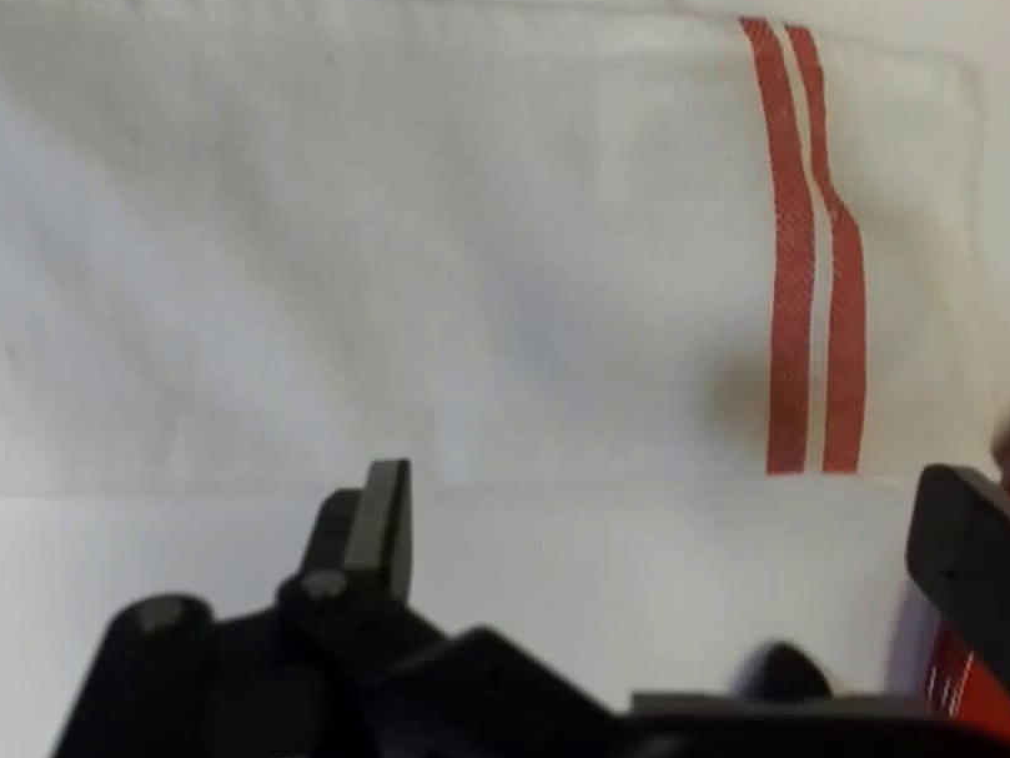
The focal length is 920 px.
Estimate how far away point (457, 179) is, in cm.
24.7
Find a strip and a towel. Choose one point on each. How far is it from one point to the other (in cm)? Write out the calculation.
Strip: pixel (792, 195), depth ≈ 26.5 cm
Towel: pixel (165, 230), depth ≈ 23.3 cm
Gap in the image plane ≈ 17.1 cm
Depth gap = 26.5 − 23.3 = 3.2 cm
Distance = √(gap in the image plane² + depth gap²) = √(17.1² + 3.2²) = 17.4 cm
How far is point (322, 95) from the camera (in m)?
0.238
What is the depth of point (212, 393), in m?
0.238
